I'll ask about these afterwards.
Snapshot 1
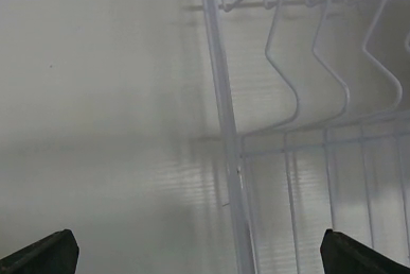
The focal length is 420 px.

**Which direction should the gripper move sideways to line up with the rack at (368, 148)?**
right

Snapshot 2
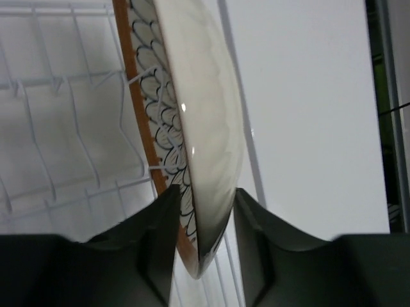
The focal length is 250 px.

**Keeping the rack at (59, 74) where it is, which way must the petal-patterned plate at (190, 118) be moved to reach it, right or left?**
left

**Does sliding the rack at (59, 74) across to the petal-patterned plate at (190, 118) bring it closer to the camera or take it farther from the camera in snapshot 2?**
closer

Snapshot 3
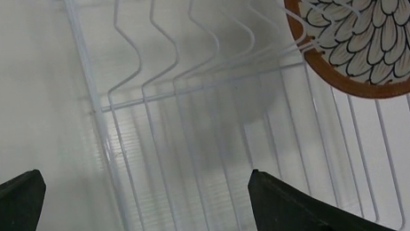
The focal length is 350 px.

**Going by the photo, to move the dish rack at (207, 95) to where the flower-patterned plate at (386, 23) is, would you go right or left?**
right

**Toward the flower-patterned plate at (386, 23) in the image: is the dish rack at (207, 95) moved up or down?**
up

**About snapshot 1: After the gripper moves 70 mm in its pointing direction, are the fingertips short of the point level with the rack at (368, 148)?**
yep

